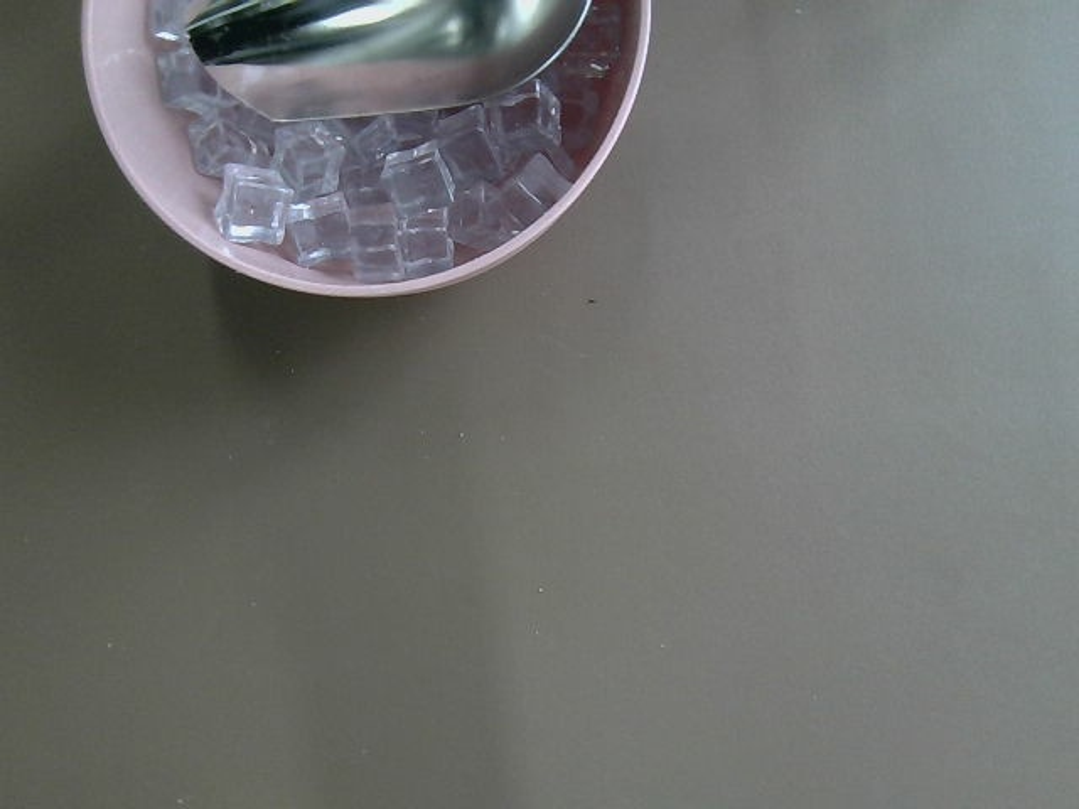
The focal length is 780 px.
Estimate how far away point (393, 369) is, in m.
0.36
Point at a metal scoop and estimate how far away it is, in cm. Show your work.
Pixel: (300, 59)
Edges: (201, 59), (553, 59)
Size in the image = 553 - 201 = 352 px
Actual size ~ 12.8 cm
Depth = focal length * actual size / size in the image = 780 * 12.8 / 352 = 28.4 cm
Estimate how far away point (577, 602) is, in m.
0.35
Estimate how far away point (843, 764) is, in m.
0.34
